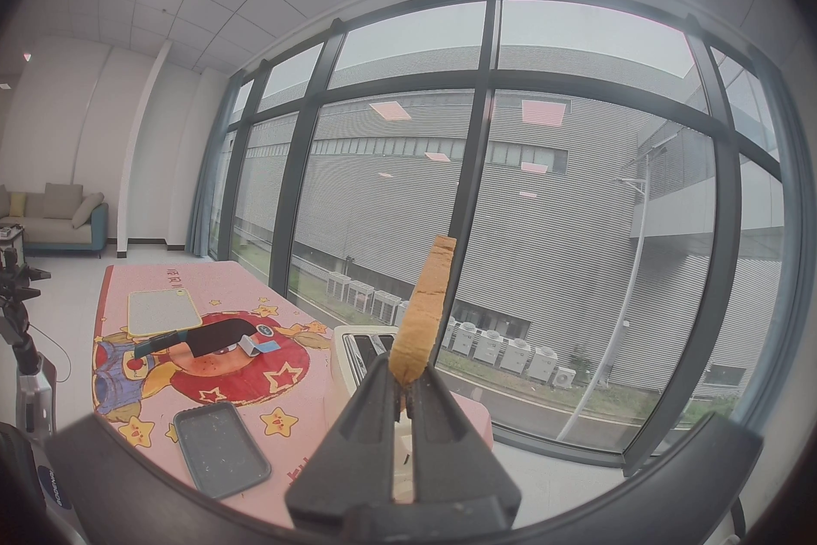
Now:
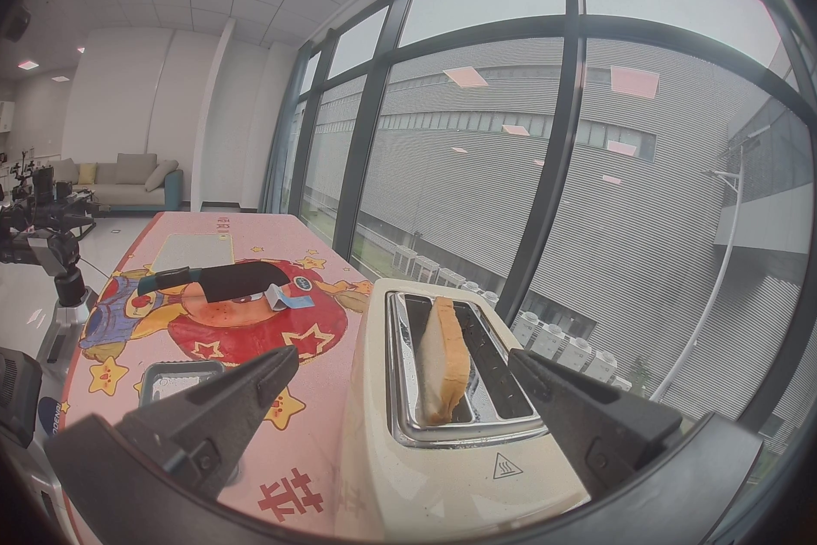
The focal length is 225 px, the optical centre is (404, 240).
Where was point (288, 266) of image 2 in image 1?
[248, 316]
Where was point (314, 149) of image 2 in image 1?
[244, 179]
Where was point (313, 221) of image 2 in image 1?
[243, 254]
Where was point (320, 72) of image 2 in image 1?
[251, 103]
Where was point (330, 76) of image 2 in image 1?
[261, 108]
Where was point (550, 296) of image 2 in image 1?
[473, 305]
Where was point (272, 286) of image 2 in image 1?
[244, 337]
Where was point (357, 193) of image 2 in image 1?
[291, 225]
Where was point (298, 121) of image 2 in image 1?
[227, 151]
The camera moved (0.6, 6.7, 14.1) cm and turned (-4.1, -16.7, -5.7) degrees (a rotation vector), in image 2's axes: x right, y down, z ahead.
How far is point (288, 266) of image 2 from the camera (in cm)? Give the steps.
Same point in image 1: (248, 316)
Lens distortion: too large to triangulate
Depth by eye ≈ 53.0 cm
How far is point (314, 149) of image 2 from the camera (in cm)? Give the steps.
Same point in image 1: (244, 179)
Lens distortion: too large to triangulate
Depth by eye ≈ 263.7 cm
